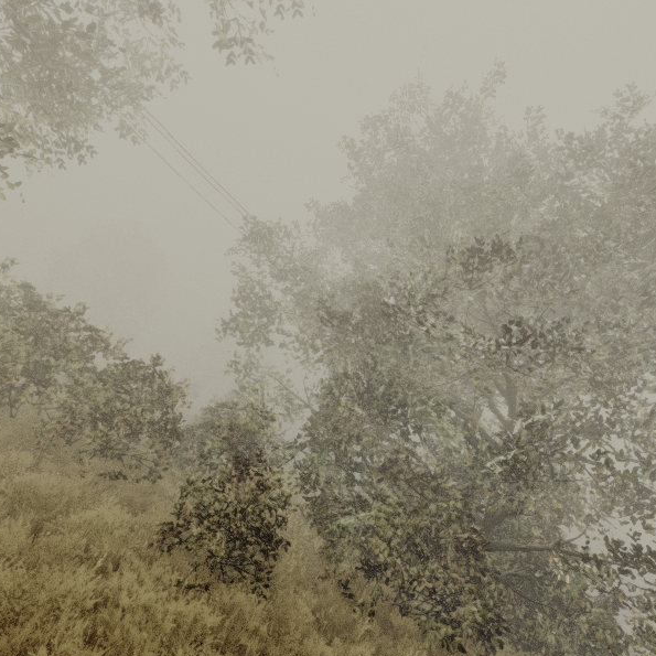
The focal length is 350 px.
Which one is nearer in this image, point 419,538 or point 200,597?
point 200,597

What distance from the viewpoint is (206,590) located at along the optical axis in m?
5.33

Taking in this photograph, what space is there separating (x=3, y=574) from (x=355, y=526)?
20.7ft

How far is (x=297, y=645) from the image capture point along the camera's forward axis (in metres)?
4.93

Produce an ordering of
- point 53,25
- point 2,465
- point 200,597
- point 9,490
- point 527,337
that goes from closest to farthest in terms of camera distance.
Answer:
point 527,337 < point 200,597 < point 9,490 < point 2,465 < point 53,25

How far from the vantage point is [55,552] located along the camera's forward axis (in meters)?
4.55

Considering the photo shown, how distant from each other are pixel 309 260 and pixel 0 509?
38.4 feet

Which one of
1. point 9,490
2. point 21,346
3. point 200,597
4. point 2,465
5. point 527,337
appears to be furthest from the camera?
point 21,346

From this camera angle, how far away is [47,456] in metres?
7.70

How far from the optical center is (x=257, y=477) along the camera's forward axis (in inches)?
247

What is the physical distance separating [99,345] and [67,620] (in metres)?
6.95

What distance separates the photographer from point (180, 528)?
21.6 feet

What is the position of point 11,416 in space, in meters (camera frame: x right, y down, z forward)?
(-7.70, 2.14, 8.84)

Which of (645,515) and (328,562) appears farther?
(328,562)

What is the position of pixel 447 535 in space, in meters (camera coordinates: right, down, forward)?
(2.62, 4.53, 7.69)

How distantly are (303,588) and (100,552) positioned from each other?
4196mm

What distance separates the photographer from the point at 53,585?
12.4 feet

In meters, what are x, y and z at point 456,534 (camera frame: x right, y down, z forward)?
(2.84, 4.50, 7.69)

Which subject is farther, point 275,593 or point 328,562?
point 328,562

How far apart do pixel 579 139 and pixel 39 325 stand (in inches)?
518

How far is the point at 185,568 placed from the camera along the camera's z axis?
18.9 ft

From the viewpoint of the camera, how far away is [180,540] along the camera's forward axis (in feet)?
21.5
